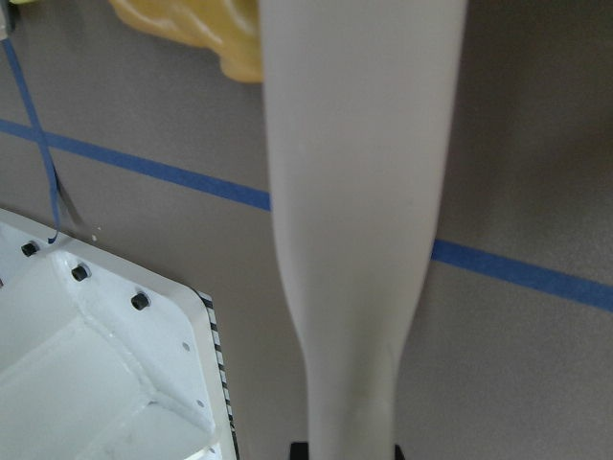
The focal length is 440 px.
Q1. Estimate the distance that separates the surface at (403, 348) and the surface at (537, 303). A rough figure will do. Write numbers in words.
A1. seven centimetres

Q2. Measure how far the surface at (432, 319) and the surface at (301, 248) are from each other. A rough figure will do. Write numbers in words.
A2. eight centimetres

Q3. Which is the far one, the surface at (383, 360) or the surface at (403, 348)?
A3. the surface at (403, 348)

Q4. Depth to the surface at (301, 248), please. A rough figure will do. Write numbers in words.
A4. fifteen centimetres

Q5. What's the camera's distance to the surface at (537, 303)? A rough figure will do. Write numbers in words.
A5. sixteen centimetres

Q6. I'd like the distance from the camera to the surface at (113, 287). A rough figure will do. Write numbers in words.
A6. thirty centimetres

